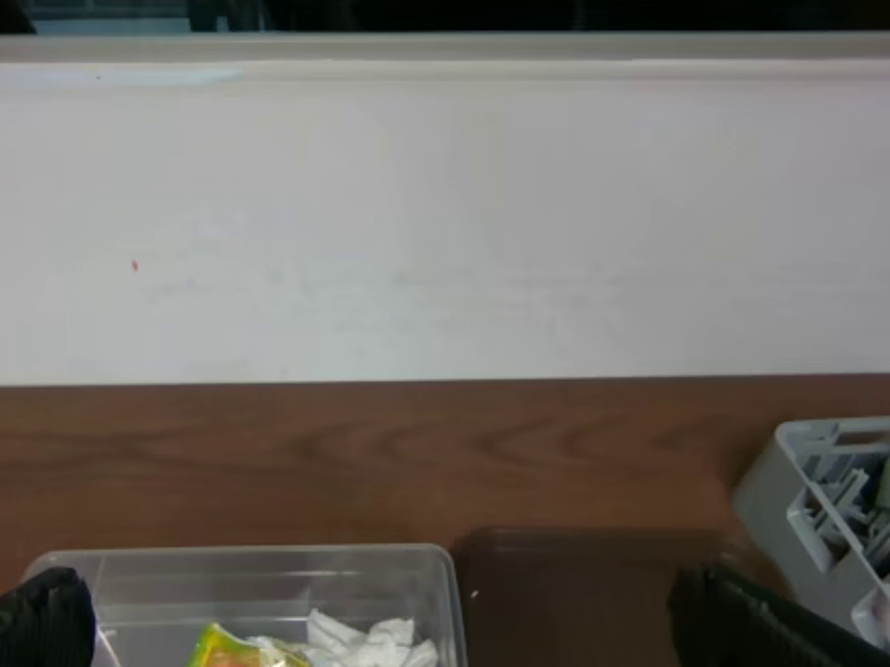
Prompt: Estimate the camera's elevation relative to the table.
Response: 541 mm

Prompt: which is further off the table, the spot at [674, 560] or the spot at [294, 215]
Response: the spot at [294, 215]

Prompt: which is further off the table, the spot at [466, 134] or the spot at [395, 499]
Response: the spot at [466, 134]

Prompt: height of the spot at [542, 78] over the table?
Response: 353 mm

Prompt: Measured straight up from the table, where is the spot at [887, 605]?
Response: 87 mm

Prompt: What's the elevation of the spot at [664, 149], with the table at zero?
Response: 289 mm

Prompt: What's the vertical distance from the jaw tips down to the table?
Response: 453 mm

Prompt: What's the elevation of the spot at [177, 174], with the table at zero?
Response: 268 mm

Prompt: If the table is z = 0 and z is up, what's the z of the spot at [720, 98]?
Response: 335 mm

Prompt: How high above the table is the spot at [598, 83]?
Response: 349 mm

